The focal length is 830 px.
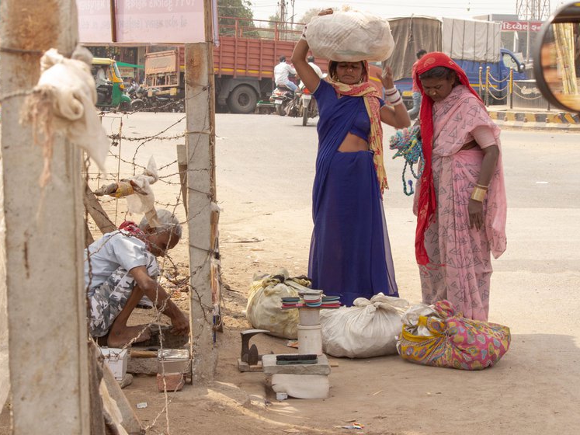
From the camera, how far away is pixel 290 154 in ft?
48.8

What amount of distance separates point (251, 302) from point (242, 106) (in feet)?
73.2

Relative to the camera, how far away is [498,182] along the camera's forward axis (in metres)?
5.13

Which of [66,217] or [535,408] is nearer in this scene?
[66,217]

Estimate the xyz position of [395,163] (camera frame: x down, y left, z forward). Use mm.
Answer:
(-893, -1747, 13710)

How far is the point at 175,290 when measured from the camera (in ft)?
20.7

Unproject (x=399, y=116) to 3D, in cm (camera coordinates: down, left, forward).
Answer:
(-68, -74, 561)

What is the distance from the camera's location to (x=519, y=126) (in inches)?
795

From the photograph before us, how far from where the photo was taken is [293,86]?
2245 cm

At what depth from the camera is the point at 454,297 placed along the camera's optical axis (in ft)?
16.9

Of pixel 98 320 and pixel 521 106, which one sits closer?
pixel 98 320

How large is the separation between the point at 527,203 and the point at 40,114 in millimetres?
9266

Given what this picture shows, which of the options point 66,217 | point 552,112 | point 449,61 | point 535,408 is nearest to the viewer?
point 66,217

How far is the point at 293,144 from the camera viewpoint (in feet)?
52.5

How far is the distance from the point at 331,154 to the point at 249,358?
1488 mm

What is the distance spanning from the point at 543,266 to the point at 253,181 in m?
5.61

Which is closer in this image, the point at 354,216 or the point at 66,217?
the point at 66,217

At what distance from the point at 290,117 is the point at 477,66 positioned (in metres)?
9.16

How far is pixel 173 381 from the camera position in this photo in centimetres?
428

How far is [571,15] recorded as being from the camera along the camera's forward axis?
1727 millimetres

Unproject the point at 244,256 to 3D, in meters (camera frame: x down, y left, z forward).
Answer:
(0.37, 0.42, 7.82)

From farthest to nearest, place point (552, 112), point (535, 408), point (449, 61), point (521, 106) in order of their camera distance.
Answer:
point (521, 106)
point (552, 112)
point (449, 61)
point (535, 408)

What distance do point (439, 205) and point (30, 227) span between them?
3.51m
